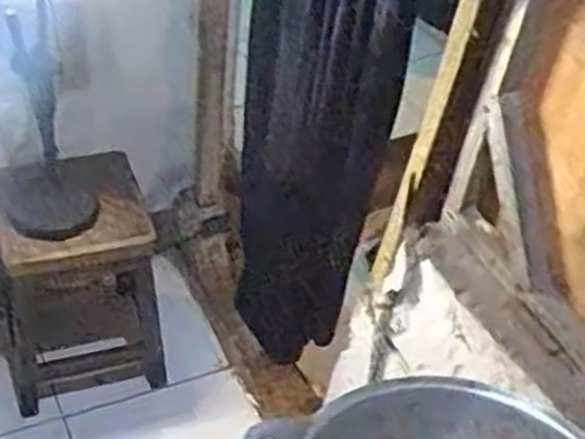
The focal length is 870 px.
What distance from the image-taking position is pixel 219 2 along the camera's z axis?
1977mm

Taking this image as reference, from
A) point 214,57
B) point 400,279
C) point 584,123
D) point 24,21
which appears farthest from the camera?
point 214,57

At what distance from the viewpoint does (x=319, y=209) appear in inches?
79.60

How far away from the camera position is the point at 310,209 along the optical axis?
2046 millimetres

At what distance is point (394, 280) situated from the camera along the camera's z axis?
4.251 ft

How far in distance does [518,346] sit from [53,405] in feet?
3.716

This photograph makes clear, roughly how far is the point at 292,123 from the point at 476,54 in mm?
821

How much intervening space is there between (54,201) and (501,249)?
35.65 inches

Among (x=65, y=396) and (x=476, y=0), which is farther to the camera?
(x=65, y=396)

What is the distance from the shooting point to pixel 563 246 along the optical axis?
3.540ft

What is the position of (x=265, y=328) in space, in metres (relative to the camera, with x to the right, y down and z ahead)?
(-0.064, 0.261, 2.068)

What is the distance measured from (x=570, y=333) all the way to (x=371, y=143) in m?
0.783

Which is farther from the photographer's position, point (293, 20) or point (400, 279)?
point (293, 20)

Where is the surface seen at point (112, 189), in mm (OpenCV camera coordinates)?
(-361, -61, 1725)

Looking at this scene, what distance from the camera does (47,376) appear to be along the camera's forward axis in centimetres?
188.9

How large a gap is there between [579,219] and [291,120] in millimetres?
963

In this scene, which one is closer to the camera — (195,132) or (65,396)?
(65,396)

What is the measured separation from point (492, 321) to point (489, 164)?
0.678 feet

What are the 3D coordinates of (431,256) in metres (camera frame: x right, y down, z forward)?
(0.190, 0.052, 1.216)

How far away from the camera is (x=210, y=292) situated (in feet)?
7.312

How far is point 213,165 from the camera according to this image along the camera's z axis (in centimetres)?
227.5

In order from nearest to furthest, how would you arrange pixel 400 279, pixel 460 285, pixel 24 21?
pixel 460 285, pixel 400 279, pixel 24 21

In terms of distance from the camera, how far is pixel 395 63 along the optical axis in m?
1.516
